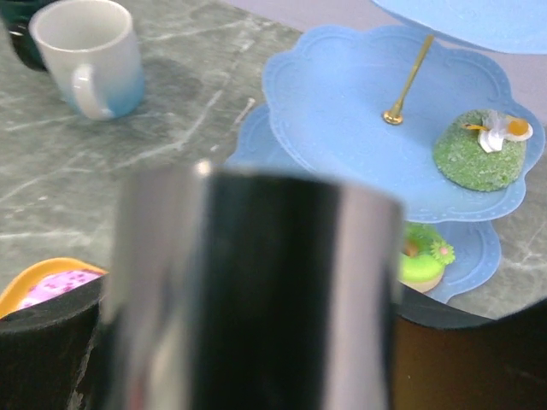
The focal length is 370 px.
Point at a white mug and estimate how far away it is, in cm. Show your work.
Pixel: (82, 29)
Opposite edges: (52, 76), (136, 36)
Size in the image = √((136 - 52)² + (76 - 36)²) = 93 px
Physical size ≈ 8.7 cm
Distance = focal length × physical size / size in the image = 370 × 8.7 / 93 = 34.6 cm
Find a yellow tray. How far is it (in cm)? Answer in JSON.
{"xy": [56, 265], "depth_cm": 29.4}
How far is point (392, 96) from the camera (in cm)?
29.4
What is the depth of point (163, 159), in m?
0.374
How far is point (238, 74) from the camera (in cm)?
45.4
